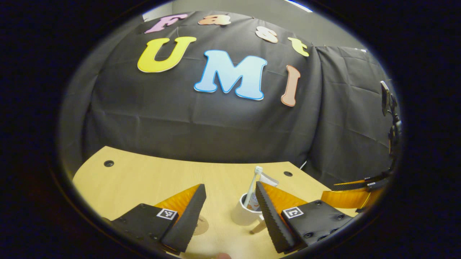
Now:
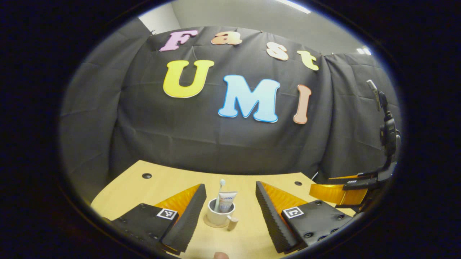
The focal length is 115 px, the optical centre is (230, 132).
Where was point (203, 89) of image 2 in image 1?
[180, 63]
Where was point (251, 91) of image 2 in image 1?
[234, 66]
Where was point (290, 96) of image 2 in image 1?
[278, 74]
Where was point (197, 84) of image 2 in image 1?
[173, 58]
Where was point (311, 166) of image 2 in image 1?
[300, 155]
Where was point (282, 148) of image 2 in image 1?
[268, 131]
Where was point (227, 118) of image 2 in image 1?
[204, 93]
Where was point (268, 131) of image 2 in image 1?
[252, 110]
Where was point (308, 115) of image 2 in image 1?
[297, 98]
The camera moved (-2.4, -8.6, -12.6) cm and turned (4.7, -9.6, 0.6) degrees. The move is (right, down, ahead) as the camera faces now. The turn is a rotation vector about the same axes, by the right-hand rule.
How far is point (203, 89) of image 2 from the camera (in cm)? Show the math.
In image 1: (180, 63)
Lens distortion: too large to triangulate
Depth by eye ≈ 71.4 cm
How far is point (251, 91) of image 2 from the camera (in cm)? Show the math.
In image 1: (234, 66)
Lens distortion: too large to triangulate
Depth by eye ≈ 75.8 cm
